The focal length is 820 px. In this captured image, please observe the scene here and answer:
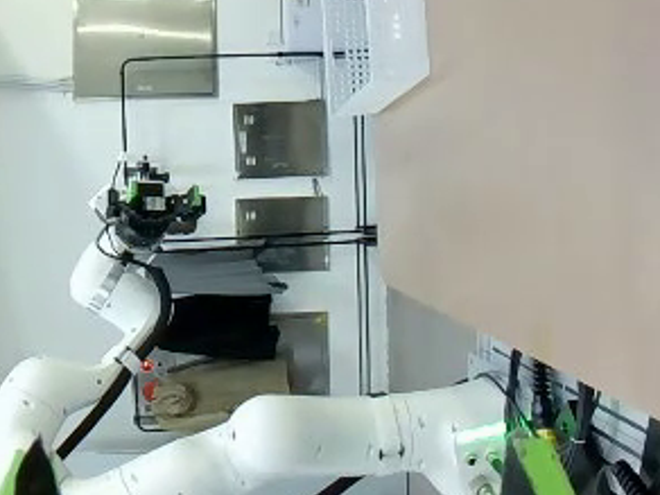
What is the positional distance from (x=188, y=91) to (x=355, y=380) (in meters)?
1.776

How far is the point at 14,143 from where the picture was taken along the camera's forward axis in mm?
4004

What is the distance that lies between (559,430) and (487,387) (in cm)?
19.0

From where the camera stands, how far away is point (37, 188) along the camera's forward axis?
403.7cm

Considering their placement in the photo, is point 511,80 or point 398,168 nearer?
point 511,80

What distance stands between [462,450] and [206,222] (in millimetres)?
3307

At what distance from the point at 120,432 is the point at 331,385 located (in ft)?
3.735

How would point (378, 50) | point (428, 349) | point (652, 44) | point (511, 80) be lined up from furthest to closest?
1. point (428, 349)
2. point (378, 50)
3. point (511, 80)
4. point (652, 44)

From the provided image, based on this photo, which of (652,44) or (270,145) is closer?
(652,44)

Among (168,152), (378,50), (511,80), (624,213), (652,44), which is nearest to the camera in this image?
(652,44)

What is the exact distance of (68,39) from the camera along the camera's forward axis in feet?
13.261

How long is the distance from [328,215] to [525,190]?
3.659m

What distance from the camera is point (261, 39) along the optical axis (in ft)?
13.912

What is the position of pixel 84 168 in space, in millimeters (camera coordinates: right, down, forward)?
(-1261, -404, 4084)

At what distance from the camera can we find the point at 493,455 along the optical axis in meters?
1.041

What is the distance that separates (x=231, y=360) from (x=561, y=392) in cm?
330.4

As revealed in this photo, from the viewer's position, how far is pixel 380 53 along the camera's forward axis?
911mm

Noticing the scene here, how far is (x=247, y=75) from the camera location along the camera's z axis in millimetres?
4234

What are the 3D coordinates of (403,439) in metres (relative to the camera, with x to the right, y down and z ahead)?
(0.097, 0.250, 1.048)

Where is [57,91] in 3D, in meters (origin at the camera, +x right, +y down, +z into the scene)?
(-1.408, -0.806, 4.041)

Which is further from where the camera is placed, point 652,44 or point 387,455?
point 387,455

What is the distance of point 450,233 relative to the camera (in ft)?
2.995

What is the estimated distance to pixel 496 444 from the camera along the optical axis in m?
1.044
